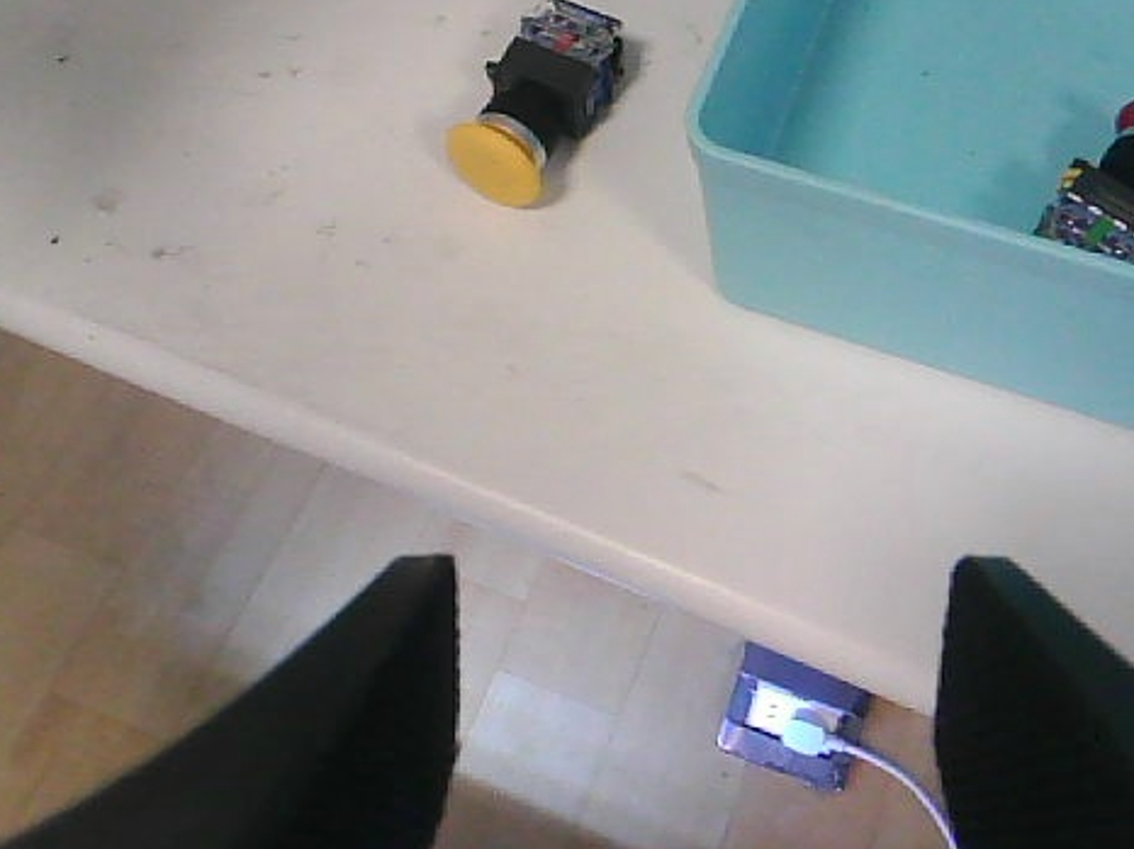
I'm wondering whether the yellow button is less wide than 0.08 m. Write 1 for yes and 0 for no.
1

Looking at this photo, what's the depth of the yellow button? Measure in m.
Around 0.425 m.

